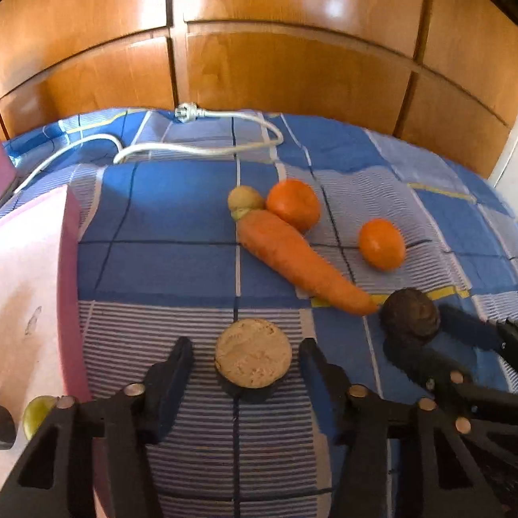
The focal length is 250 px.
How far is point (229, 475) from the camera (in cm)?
8.6
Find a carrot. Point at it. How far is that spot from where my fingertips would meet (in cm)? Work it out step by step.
Where the fingertips would meet: pixel (244, 341), depth ≈ 13.1 cm
Carrot: pixel (266, 236), depth ≈ 14.8 cm
Forward = object depth - fingertip depth = 14.8 - 13.1 = 1.7 cm
Right of the fingertips ≈ 1.3 cm
Down from the fingertips ≈ -6.0 cm
Total distance = √(forward² + right² + down²) = √(1.7² + 1.3² + (-6.0)²) = 6.4 cm
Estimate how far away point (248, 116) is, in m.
0.28
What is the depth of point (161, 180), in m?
0.19
